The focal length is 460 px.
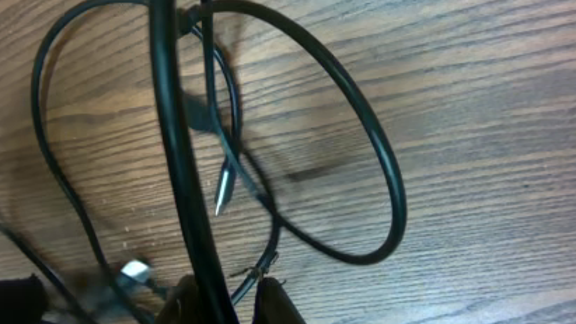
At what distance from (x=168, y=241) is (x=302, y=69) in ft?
0.437

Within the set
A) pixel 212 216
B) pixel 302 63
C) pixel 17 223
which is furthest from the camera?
pixel 17 223

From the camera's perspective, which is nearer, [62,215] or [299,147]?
[299,147]

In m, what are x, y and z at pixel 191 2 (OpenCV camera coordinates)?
(-0.053, -0.088, 0.242)

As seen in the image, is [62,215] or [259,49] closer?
[259,49]

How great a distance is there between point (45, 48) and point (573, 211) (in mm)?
303

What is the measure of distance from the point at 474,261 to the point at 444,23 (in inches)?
4.90

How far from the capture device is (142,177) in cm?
27.1

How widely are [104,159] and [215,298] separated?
21.8cm

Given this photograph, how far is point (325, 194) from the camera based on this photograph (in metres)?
0.257

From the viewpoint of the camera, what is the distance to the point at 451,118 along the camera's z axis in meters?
0.237

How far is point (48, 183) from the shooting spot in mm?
283

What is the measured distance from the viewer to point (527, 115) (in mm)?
232

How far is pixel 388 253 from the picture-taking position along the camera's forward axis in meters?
0.259

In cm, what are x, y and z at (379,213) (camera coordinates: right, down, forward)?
(4.8, 2.8, 25.5)

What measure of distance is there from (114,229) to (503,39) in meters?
0.244

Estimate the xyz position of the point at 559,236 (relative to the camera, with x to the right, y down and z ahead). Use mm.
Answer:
(135, 36, 244)

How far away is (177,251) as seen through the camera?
0.918ft

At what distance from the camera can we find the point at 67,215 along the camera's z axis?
11.26 inches

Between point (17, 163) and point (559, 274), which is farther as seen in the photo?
point (17, 163)

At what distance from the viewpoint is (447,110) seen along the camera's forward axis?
0.237 metres

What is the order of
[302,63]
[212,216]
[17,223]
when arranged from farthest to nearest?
[17,223]
[212,216]
[302,63]
